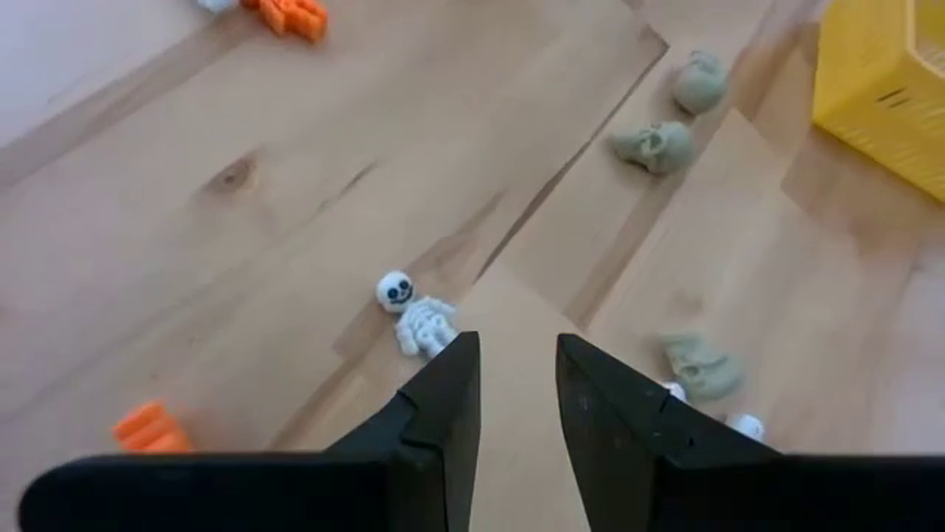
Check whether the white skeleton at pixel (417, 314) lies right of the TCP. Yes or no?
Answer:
No
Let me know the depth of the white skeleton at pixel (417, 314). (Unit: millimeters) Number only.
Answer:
154
